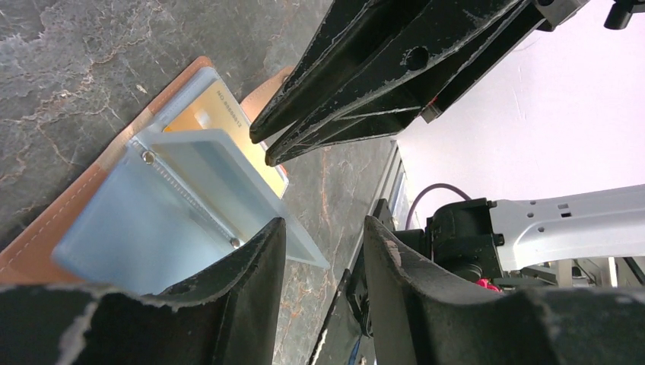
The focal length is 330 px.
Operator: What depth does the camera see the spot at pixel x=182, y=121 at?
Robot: Roughly 16.9 cm.
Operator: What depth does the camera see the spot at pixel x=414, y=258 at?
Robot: Roughly 9.6 cm.
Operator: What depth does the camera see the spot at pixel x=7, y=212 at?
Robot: Roughly 10.9 cm.
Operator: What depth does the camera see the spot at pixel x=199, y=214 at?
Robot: Roughly 17.8 cm.
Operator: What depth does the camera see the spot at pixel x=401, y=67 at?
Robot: Roughly 12.8 cm.
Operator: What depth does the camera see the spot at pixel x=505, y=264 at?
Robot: Roughly 33.7 cm.
